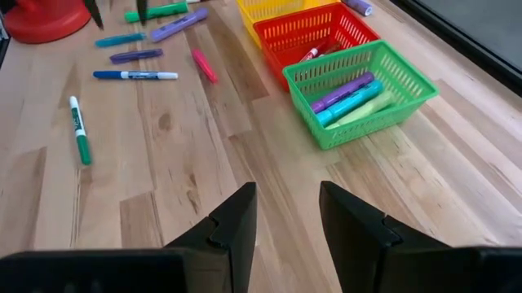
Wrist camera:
Could you work out the full three-part move from my fingertips to the red basket seen at <292, 32>, in mm? Format: JSON Positive means right and down and forward. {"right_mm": 32, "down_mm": -78, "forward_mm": 361}
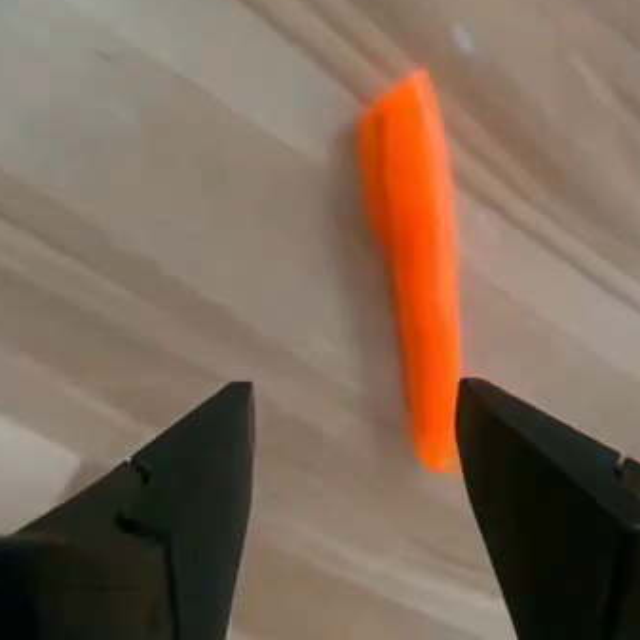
Could you work out the full three-part move from my fingertips to the orange marker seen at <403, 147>, in mm? Format: JSON Use signs: + is right and down and forward. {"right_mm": 9, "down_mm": -41, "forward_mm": 25}
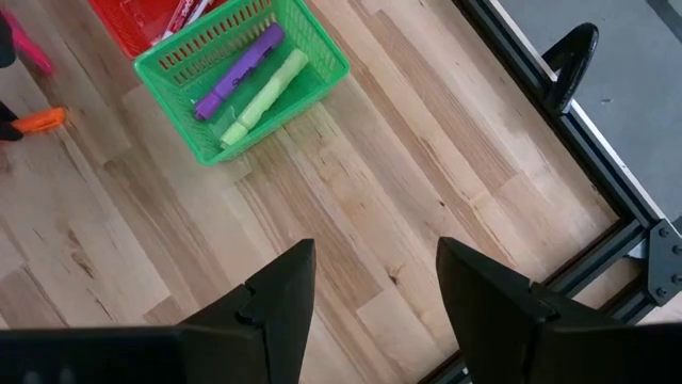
Could you work out the full three-part move from my fingertips to the green basket seen at <183, 65>, in mm? Format: JSON Use signs: + is right and down and forward. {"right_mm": -163, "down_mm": -53, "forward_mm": 243}
